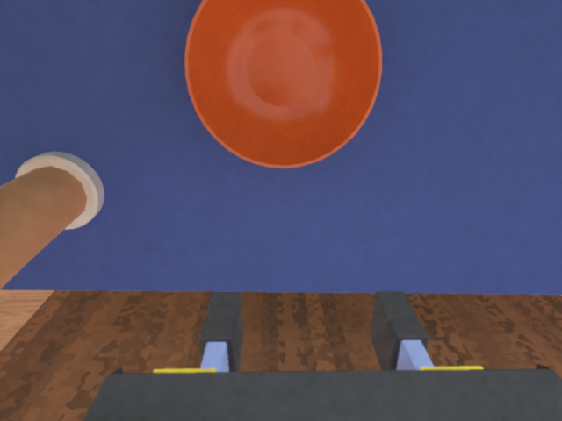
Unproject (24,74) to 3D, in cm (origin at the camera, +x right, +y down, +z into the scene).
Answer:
(-26.5, -14.0, 36.3)

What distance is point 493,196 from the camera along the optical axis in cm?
44.0

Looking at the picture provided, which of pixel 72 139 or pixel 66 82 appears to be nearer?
pixel 66 82

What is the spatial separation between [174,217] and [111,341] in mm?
405

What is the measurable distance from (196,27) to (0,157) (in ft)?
0.92

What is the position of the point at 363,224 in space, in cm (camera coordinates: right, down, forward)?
(10.5, 1.7, 44.9)

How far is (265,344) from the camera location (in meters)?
0.69

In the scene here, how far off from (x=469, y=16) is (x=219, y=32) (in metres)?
0.25

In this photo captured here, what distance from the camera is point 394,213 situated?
44.5 centimetres

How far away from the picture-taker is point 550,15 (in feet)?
1.18

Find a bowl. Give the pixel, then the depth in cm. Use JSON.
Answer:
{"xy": [283, 75], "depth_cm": 36.9}

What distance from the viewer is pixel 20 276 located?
1.510 feet

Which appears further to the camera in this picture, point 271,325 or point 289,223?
point 271,325

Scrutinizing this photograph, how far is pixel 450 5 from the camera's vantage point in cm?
35.3

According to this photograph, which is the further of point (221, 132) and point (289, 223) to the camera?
point (289, 223)

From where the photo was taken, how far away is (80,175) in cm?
38.8

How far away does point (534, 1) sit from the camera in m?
0.35

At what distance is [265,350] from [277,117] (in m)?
0.48
